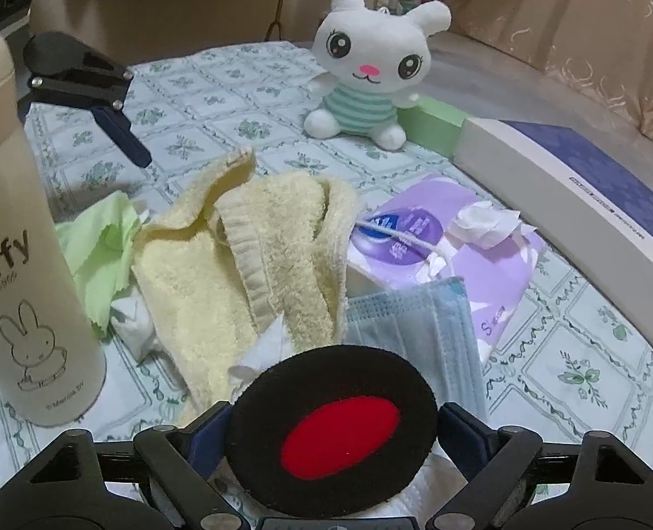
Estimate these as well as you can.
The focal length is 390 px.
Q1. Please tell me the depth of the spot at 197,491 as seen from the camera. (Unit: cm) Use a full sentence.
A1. The camera is separated from the spot at 197,491 by 6.3 cm.

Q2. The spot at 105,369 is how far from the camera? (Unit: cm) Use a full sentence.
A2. The photo places the spot at 105,369 at a depth of 19.1 cm.

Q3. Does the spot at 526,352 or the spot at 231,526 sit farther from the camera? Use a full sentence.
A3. Of the spot at 526,352 and the spot at 231,526, the one farther from the camera is the spot at 526,352.

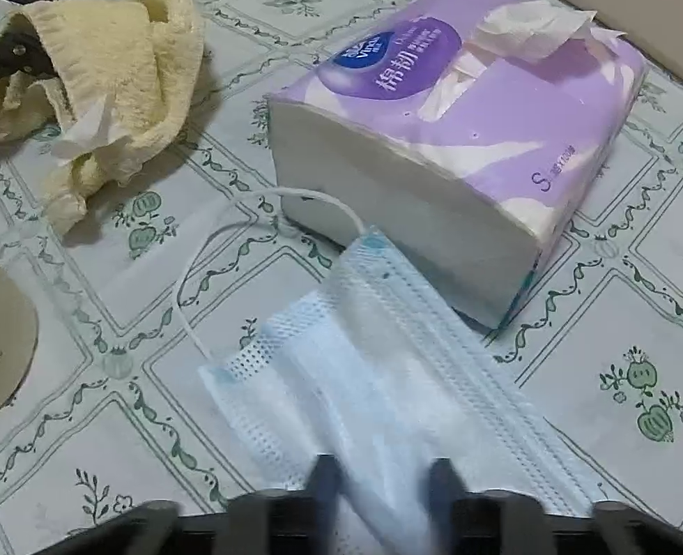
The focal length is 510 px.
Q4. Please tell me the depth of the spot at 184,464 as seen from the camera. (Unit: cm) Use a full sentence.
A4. The camera is separated from the spot at 184,464 by 16.0 cm.

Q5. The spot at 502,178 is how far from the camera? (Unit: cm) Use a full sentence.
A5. The photo places the spot at 502,178 at a depth of 13.4 cm.

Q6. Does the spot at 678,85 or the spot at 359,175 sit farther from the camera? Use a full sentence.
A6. Of the spot at 678,85 and the spot at 359,175, the one farther from the camera is the spot at 678,85.

